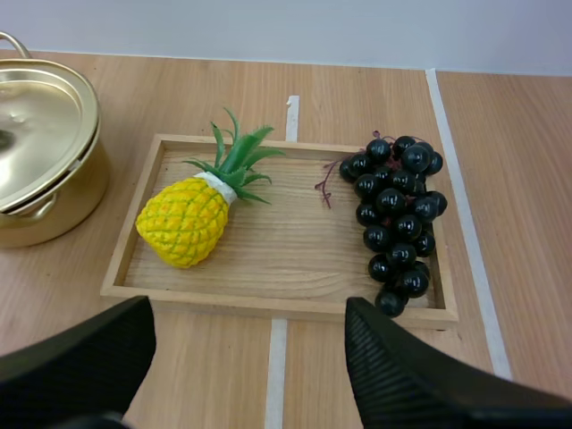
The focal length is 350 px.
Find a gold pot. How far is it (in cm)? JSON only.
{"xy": [54, 170], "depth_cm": 24.3}
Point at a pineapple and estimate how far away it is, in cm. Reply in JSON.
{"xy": [181, 222], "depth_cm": 23.9}
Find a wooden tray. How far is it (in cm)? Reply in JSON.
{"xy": [289, 258], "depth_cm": 28.6}
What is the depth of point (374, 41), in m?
0.395
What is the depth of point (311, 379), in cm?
24.8
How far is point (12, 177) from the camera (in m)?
0.244
